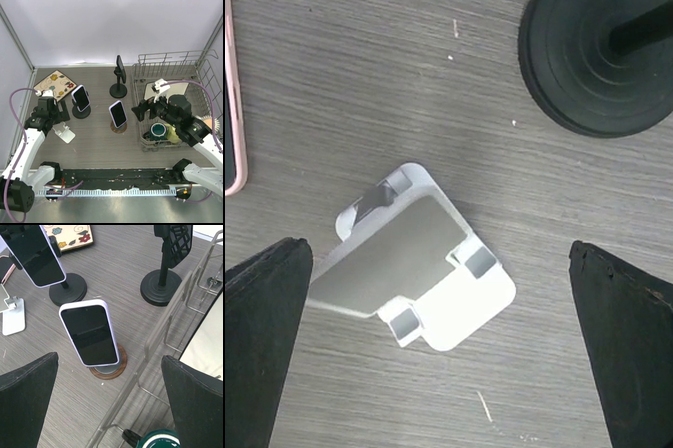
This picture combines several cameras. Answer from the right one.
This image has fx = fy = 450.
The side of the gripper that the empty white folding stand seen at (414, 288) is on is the left.
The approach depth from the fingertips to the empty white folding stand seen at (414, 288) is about 2cm.
